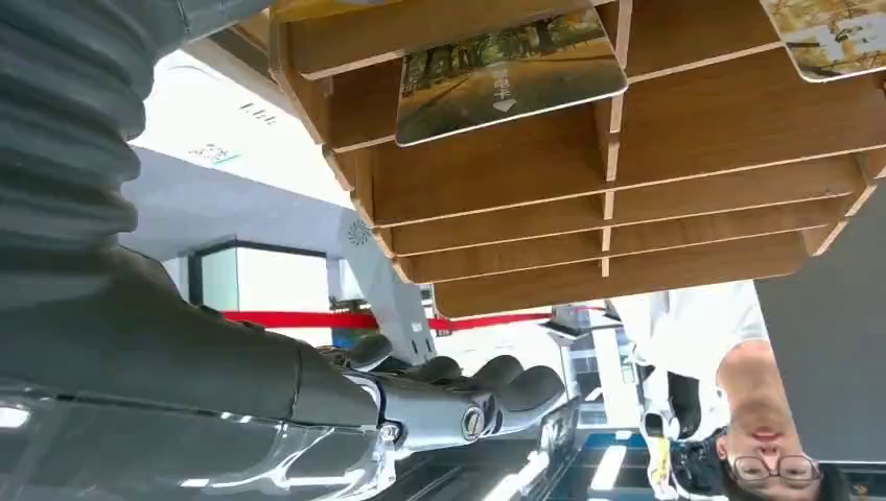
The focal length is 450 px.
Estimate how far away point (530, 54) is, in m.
0.113
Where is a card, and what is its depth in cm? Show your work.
Pixel: (539, 67)
Opposite edges: (400, 100), (612, 49)
Apparent size = sqrt((612 - 400)^2 + (100 - 49)^2) = 218 px
Real size ≈ 5.3 cm
Distance from the camera = focal length * real size / apparent size = 450 * 5.3 / 218 = 10.9 cm
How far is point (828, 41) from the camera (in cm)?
9.6
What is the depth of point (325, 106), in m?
0.159
